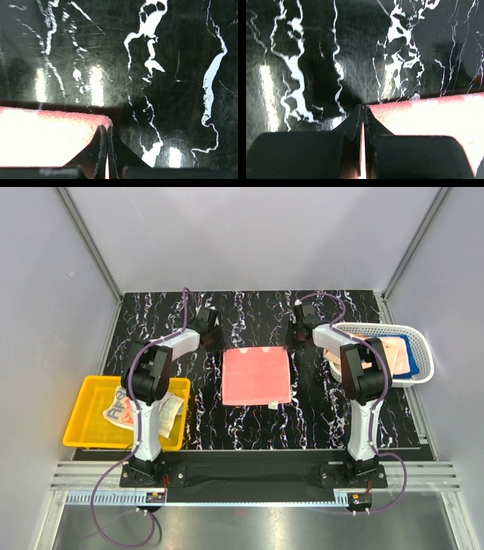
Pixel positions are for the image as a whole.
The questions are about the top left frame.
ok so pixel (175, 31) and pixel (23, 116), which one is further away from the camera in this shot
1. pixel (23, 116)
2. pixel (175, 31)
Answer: 1.
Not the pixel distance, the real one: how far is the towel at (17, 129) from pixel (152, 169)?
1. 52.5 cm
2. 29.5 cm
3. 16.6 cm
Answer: 3.
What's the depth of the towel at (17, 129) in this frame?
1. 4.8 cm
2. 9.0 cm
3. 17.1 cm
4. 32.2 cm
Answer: 3.
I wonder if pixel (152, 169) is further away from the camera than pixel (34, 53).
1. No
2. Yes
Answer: 1.
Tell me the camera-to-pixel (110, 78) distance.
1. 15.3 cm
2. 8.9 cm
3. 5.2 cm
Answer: 1.
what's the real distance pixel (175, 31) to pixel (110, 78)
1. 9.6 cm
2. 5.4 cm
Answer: 2.
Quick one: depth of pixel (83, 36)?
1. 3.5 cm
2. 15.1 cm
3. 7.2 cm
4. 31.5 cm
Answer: 2.
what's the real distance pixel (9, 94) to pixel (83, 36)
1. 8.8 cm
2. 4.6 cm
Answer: 1.
